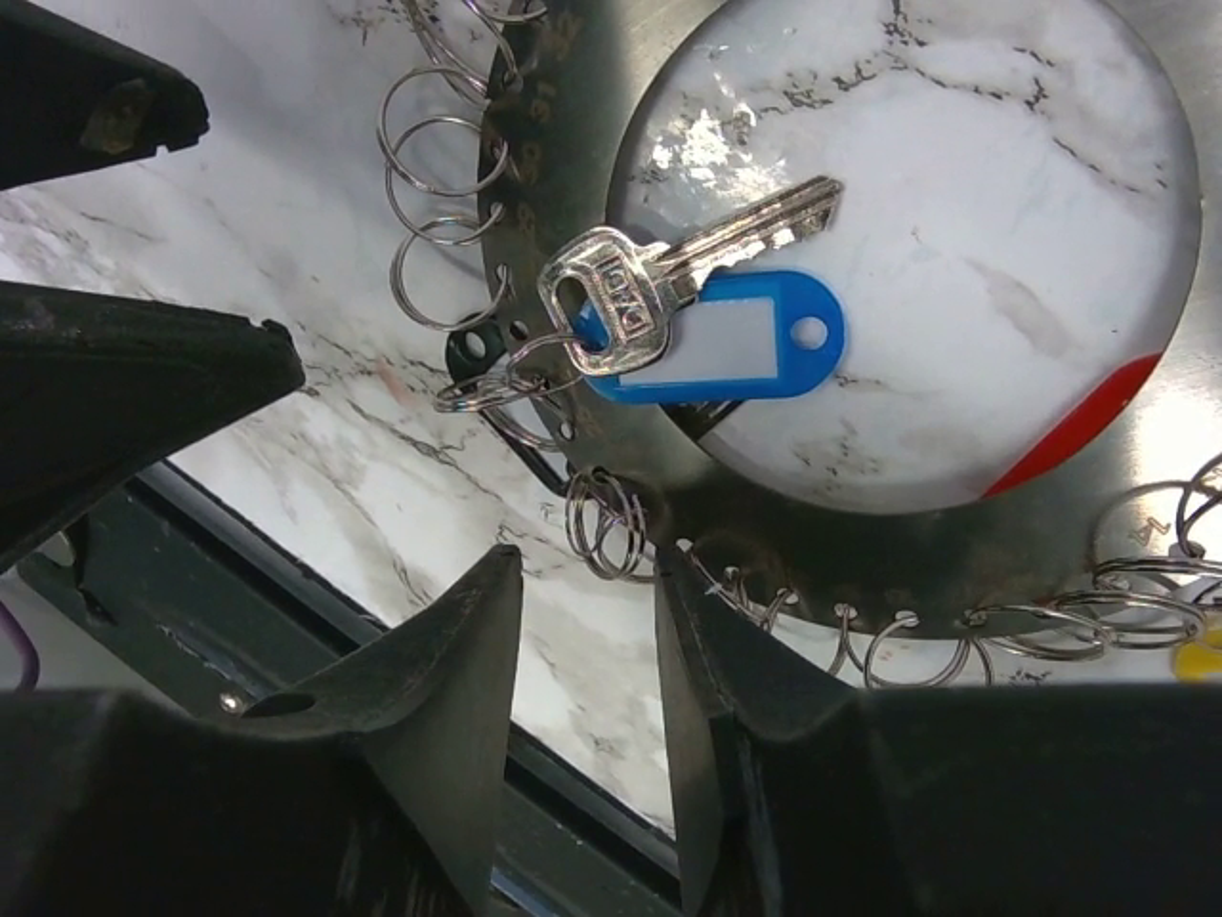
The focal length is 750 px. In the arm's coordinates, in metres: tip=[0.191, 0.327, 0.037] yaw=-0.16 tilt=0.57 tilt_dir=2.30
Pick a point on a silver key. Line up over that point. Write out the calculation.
Silver key: at (638, 285)
Where the gripper would land: (623, 517)
Gap right in the image ≈ 0.006 m
Gap up in the image ≈ 0.053 m
Image right, in the arm's axes = (cos(yaw), sin(yaw)) = (cos(-0.16), sin(-0.16)) = (0.987, -0.159)
Image up, in the arm's axes = (-sin(yaw), cos(yaw)) = (0.159, 0.987)
Move = gap right * image right + gap up * image up = 0.006 * (0.987, -0.159) + 0.053 * (0.159, 0.987) = (0.014, 0.051) m
New position = tip + move = (0.191, 0.327) + (0.014, 0.051) = (0.205, 0.378) m
Distance to move = sqrt(0.014^2 + 0.051^2) = 0.053 m
Already lined up (within 0.02 m)? 0.053 >= 0.02, so no
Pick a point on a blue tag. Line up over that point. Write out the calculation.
Blue tag: at (760, 335)
Where the gripper would land: (623, 517)
Gap right in the image ≈ 0.026 m
Gap up in the image ≈ 0.045 m
Image right, in the arm's axes = (cos(yaw), sin(yaw)) = (cos(-0.16), sin(-0.16)) = (0.987, -0.159)
Image up, in the arm's axes = (-sin(yaw), cos(yaw)) = (0.159, 0.987)
Move = gap right * image right + gap up * image up = 0.026 * (0.987, -0.159) + 0.045 * (0.159, 0.987) = (0.033, 0.040) m
New position = tip + move = (0.191, 0.327) + (0.033, 0.040) = (0.224, 0.367) m
Distance to move = sqrt(0.033^2 + 0.040^2) = 0.052 m
Already lined up (within 0.02 m)? 0.052 >= 0.02, so no
